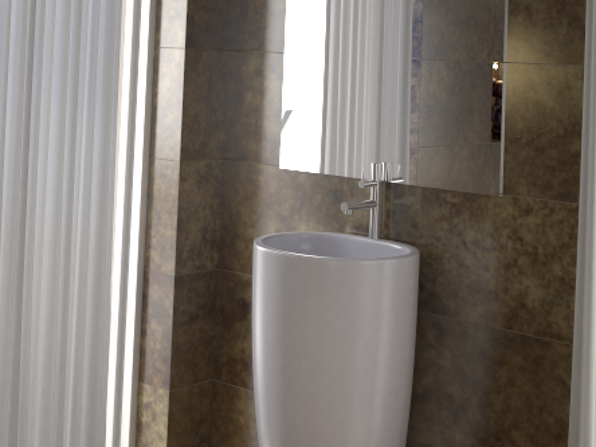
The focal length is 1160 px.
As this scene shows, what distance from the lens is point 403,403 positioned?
10.8ft

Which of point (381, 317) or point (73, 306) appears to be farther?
point (73, 306)

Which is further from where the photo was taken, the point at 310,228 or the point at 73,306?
the point at 310,228

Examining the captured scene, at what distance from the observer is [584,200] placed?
9.96ft

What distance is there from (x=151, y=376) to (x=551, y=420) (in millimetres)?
1285

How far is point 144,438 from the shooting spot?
3.88m

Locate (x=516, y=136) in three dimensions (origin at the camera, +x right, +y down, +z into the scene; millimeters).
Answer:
(588, -238, 3181)

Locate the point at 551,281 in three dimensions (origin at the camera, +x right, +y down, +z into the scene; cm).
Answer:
(66, 14, 317)

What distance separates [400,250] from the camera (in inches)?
132

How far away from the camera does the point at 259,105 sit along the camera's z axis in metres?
3.73

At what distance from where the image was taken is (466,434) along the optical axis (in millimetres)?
3372

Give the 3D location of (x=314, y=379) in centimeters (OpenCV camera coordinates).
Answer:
(4, 39, 315)

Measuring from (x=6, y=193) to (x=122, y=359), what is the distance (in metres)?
0.94

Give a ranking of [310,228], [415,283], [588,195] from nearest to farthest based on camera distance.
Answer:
[588,195], [415,283], [310,228]

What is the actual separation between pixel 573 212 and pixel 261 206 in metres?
1.06

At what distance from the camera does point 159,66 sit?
3.72 meters

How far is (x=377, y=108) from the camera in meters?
3.44

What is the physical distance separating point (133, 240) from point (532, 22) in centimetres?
147

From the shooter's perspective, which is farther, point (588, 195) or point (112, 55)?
point (112, 55)

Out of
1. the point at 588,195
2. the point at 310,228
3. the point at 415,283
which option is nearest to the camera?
the point at 588,195

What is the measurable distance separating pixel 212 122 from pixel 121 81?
0.33m

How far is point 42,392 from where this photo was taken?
10.9 feet

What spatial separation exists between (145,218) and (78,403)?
0.65m
